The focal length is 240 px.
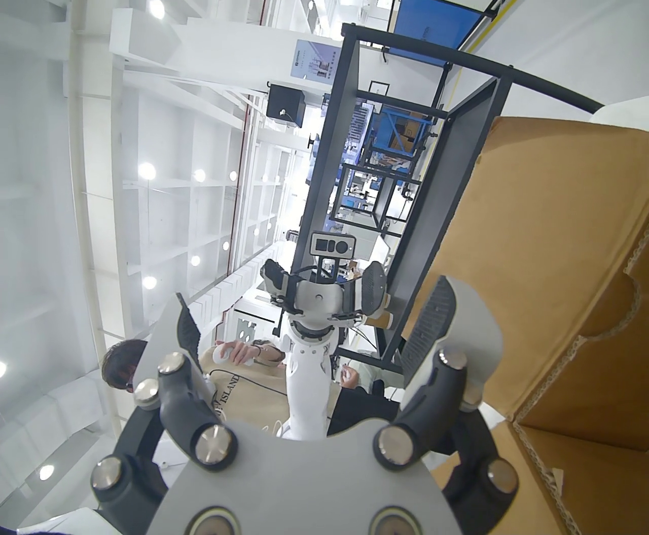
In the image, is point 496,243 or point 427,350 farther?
point 496,243

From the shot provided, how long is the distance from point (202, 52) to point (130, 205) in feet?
7.68

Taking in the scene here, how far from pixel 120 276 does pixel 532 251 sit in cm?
423.8

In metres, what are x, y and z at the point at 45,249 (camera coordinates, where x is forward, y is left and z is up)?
(2.784, 3.277, 0.267)

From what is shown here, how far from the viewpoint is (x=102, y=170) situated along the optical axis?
10.091 ft

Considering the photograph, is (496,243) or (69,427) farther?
(69,427)

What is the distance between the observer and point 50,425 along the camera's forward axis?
2711 mm

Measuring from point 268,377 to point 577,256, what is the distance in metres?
0.88

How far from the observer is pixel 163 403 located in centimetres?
6.6

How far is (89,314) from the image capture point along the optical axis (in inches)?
129.60

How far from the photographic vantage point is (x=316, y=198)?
0.60 meters

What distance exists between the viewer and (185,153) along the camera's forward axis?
4.15 metres

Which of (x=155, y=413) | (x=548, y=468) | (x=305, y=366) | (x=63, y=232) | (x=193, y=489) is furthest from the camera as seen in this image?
(x=63, y=232)

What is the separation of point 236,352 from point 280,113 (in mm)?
3348

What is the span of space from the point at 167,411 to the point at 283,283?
0.676 feet

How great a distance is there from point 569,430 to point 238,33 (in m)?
4.30

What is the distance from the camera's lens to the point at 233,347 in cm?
94.0

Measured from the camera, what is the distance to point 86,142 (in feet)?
9.92

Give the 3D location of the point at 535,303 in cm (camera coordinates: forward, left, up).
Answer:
(17.6, -16.5, -2.5)

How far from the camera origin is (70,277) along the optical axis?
10.177 ft

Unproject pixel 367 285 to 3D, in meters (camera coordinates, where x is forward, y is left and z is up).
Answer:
(0.263, -0.054, -0.018)

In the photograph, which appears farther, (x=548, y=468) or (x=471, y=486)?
(x=548, y=468)

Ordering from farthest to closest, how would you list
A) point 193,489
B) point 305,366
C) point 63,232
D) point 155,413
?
point 63,232 > point 305,366 > point 155,413 > point 193,489
